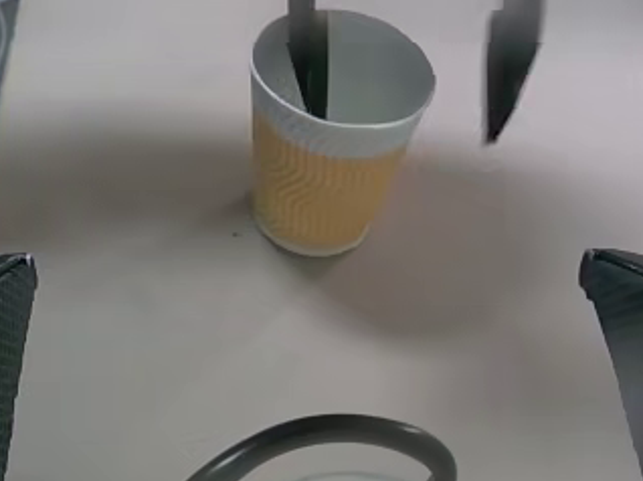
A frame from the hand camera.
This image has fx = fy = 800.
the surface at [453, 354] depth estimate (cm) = 34.1
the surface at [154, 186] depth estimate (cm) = 36.4
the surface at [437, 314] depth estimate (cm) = 35.1
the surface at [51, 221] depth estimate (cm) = 34.1
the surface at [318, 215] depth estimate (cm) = 33.3
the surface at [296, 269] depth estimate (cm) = 35.3
